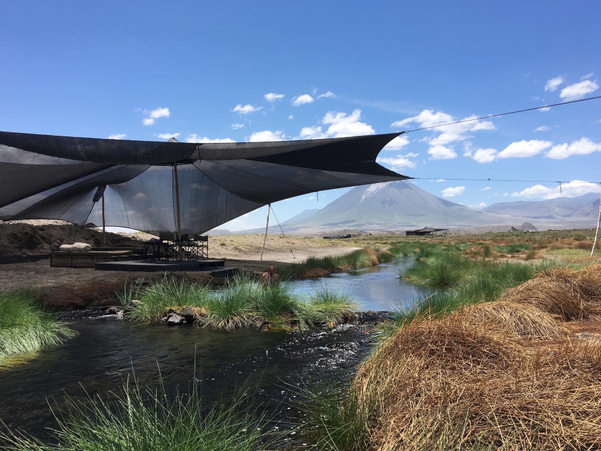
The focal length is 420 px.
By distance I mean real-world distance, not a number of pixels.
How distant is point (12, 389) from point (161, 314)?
3.65 metres

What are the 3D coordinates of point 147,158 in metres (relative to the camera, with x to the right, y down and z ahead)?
(-4.08, -1.78, 11.31)

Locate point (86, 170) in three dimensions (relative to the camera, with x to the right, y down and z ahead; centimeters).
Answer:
(-637, -165, 1263)

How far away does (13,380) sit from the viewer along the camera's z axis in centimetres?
461

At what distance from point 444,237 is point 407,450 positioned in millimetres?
73904

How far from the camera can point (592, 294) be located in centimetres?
732

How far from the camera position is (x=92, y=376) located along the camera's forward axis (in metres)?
4.76

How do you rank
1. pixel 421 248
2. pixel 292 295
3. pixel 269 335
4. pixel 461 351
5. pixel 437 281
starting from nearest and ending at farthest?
pixel 461 351 → pixel 269 335 → pixel 292 295 → pixel 437 281 → pixel 421 248

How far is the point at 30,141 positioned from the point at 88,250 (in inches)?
253

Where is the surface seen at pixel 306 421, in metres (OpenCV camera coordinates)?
(0.05, 1.69, 3.61)

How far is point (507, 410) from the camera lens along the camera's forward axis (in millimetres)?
2406

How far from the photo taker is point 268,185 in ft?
50.2

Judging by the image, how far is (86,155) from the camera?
1029cm

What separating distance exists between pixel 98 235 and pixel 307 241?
83.0 feet

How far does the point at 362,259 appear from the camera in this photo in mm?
20365

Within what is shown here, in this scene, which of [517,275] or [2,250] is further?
[2,250]

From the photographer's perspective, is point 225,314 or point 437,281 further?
point 437,281

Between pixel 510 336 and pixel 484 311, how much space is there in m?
2.12

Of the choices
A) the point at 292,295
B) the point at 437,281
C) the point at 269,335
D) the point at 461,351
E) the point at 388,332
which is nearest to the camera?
the point at 461,351

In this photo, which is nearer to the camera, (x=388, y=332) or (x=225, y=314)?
(x=388, y=332)

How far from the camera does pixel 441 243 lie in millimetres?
39137

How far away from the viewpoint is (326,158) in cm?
1202

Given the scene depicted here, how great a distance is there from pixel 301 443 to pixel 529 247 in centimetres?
2698
